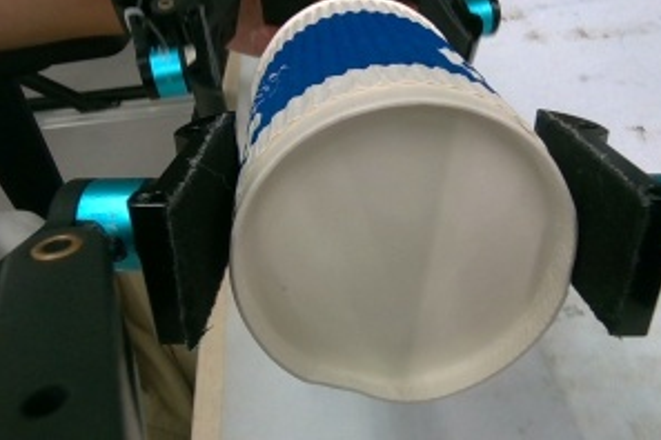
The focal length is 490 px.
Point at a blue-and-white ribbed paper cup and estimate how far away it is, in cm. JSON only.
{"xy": [403, 230], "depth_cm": 8.1}
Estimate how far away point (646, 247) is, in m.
0.073
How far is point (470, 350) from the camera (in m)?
0.090
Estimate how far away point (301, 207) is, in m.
0.079
